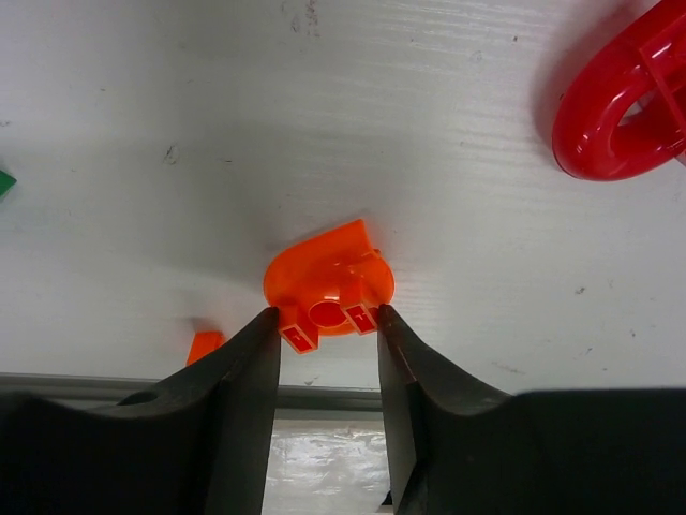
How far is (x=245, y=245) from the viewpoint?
0.459 ft

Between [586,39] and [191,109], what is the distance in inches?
3.89

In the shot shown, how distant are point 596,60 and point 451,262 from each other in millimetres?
73

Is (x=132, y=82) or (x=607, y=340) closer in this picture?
(x=132, y=82)

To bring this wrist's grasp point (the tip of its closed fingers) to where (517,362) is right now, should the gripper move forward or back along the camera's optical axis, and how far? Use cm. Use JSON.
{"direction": "forward", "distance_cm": 4.2}

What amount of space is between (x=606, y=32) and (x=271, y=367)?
11.9cm

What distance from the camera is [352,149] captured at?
11.8 cm

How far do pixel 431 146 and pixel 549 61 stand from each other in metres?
0.035

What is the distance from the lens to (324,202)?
0.129 meters

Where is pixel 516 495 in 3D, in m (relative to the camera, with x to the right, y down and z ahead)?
(0.014, 0.020, 0.035)

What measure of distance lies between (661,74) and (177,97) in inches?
4.39

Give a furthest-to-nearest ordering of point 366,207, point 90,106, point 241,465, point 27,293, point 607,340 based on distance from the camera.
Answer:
point 607,340
point 27,293
point 366,207
point 90,106
point 241,465

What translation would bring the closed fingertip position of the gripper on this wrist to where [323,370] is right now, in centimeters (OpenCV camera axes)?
(-0.5, 3.0, 4.2)

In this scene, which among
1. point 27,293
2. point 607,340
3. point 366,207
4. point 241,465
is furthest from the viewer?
point 607,340

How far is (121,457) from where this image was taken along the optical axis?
48 millimetres

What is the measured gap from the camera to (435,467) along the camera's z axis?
5.7 centimetres

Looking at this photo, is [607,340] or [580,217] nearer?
[580,217]

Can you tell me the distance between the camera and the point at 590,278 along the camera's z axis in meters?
0.156

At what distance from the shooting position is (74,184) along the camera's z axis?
12.2 cm

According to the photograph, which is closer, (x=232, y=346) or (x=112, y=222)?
(x=232, y=346)

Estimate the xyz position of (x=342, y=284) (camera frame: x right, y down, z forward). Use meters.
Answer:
(-0.001, 0.008, 0.133)

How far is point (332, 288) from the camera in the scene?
0.134 meters

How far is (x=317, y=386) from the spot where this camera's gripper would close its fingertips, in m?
0.066

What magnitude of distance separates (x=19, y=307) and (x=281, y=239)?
0.105 m

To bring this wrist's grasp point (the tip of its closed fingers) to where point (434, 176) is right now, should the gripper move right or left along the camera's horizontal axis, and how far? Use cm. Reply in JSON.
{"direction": "right", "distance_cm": 3.1}

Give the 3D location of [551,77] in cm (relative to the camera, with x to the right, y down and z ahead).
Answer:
(5.2, -4.6, 10.6)

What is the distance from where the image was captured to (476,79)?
0.106 metres
